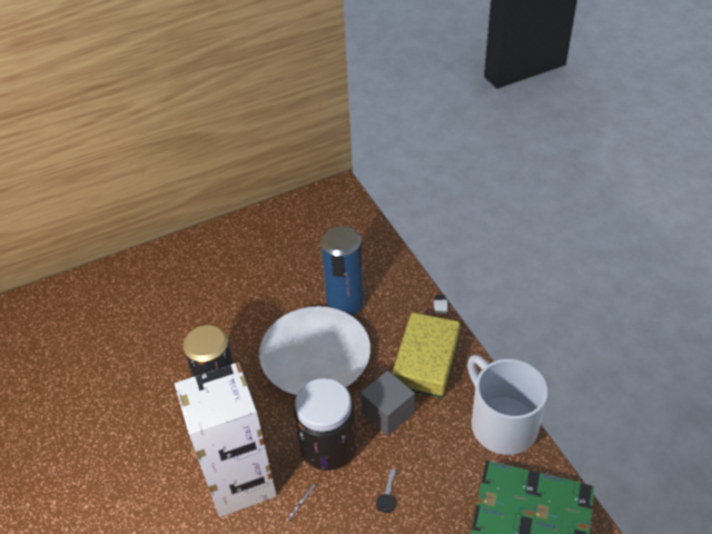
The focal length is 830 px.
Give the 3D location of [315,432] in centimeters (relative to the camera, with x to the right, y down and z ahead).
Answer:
(-4.6, 18.7, 94.2)

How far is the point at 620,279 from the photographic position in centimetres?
241.0

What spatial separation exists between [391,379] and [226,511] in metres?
0.251

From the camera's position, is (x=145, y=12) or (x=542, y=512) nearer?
(x=542, y=512)

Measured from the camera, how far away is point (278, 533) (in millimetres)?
955

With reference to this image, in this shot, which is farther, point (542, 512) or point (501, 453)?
point (501, 453)

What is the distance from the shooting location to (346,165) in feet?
4.543

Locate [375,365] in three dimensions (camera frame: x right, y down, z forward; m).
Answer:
(0.026, 0.131, 1.107)

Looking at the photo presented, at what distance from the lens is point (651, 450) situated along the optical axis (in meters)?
2.040

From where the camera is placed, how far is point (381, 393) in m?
1.022

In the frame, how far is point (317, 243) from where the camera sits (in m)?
1.263

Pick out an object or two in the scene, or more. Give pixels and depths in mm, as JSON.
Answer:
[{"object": "box", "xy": [227, 438], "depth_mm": 863}, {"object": "can", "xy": [343, 269], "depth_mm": 1087}, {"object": "key", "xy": [386, 497], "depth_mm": 976}, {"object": "jar", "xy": [325, 424], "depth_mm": 929}]

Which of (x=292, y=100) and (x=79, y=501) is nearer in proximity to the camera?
(x=79, y=501)

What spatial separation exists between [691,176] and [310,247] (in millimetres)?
1861

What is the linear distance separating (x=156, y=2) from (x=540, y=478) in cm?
74.3

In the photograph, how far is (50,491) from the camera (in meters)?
1.002

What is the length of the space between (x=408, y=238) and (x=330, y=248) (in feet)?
4.915

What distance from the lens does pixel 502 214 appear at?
260.9cm
